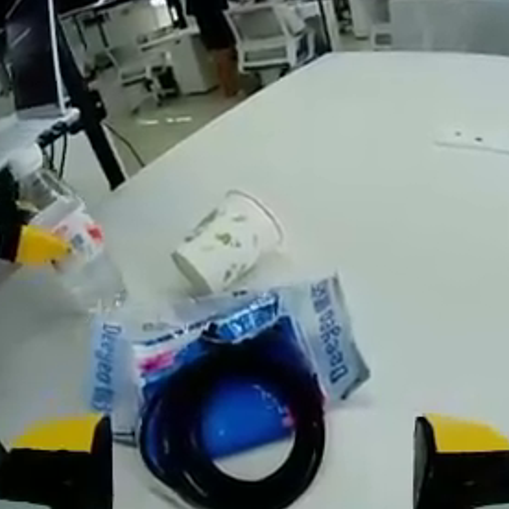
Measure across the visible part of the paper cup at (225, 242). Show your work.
Real size ≈ 5.8 cm
Opposite edges: (204, 221), (252, 269)
Apparent size = √((252 − 204)² + (269 − 221)²) = 68 px
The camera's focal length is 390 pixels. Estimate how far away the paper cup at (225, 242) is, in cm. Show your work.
Distance from the camera = focal length × real size ÷ apparent size = 390 × 5.8 ÷ 68 = 33.3 cm
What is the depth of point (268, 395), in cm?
23.2
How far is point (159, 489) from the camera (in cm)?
20.9
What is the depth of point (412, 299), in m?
0.28
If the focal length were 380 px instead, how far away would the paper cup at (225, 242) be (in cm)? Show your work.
Distance from the camera = focal length × real size ÷ apparent size = 380 × 5.8 ÷ 68 = 32.4 cm
